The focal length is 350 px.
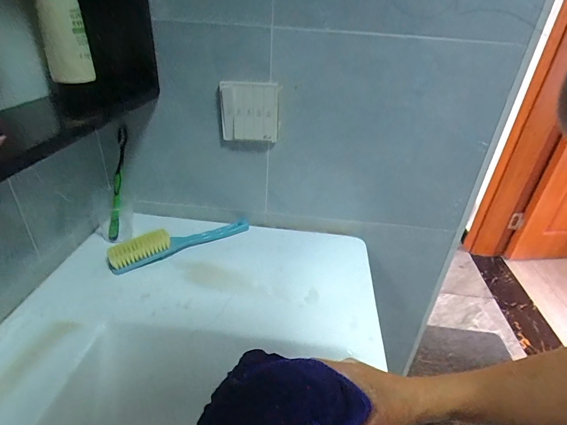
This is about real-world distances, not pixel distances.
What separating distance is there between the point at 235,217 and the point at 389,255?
11.59 inches

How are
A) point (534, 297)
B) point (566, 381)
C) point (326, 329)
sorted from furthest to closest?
point (534, 297)
point (326, 329)
point (566, 381)

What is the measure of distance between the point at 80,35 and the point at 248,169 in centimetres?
29.0

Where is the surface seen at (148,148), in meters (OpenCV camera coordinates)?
(-0.232, -0.109, 0.594)

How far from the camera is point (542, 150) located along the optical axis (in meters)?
1.63

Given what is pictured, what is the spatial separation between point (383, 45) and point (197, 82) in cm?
30.2

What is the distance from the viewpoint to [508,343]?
1.47m

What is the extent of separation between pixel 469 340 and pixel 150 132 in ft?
4.95

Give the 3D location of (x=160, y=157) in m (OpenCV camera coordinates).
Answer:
(-0.221, -0.098, 0.624)

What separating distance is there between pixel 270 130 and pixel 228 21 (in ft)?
0.52

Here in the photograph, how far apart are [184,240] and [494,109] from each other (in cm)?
51.7

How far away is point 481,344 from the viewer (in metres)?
1.46

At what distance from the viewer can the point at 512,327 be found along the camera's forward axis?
5.042 ft

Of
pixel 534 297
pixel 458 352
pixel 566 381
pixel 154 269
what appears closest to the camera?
pixel 566 381

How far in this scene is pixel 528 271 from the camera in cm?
186.2

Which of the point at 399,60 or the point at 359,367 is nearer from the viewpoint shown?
the point at 359,367

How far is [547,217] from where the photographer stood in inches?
70.32

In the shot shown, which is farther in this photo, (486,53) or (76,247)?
(76,247)

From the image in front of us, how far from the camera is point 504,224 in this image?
5.931ft

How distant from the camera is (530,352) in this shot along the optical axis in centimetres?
146.9

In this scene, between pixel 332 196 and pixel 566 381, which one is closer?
pixel 566 381

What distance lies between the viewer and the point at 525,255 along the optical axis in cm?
190.3

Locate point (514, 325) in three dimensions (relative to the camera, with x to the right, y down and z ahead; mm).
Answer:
(1032, 503, 1546)
